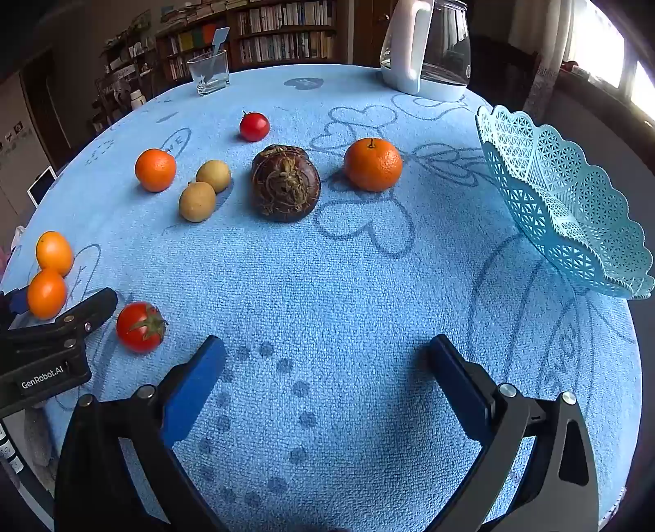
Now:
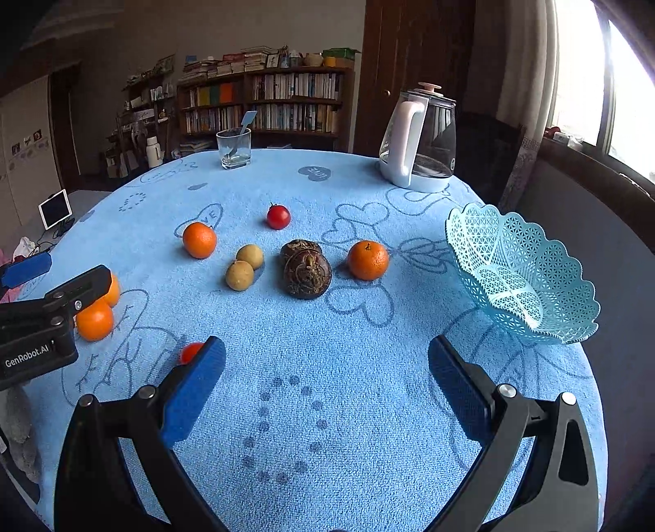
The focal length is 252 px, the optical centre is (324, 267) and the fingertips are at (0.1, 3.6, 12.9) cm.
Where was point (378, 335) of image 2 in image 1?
[394, 270]
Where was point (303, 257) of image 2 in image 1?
[277, 162]
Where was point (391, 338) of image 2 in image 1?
[414, 276]
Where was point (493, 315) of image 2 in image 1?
[552, 246]
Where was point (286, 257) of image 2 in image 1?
[256, 167]
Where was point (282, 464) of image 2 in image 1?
[250, 480]
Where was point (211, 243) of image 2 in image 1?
[167, 169]
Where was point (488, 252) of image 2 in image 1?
[524, 168]
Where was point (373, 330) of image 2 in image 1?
[385, 262]
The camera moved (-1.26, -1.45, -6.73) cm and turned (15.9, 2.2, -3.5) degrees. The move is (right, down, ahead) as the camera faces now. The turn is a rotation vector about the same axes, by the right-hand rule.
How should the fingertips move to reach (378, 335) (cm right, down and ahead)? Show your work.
Match in image 1: (394, 270)
Lens distortion: too large to triangulate
Depth by eye ~ 19.2 cm
Right of the camera ~ 4.3 cm
Down from the camera ~ 5.4 cm
From the fingertips = (right, down, depth) - fingertips = (4.3, 5.4, 19.2) - (0.1, 3.6, 12.9) = (4.2, 1.8, 6.3) cm
If I closed now, would that point be between the fingertips? no
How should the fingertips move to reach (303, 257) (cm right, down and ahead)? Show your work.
Match in image 1: (277, 162)
Lens distortion: too large to triangulate
Depth by eye ~ 21.2 cm
Right of the camera = (x - centre x) * depth / focal length = (303 - 324) * 21.2 / 252 = -1.8 cm
Down from the camera = (y - centre y) * depth / focal length = (257 - 267) * 21.2 / 252 = -0.8 cm
From the fingertips = (right, down, depth) - fingertips = (-1.8, -0.8, 21.2) - (0.1, 3.6, 12.9) = (-1.9, -4.4, 8.3) cm
If I closed now, would that point be between the fingertips? no
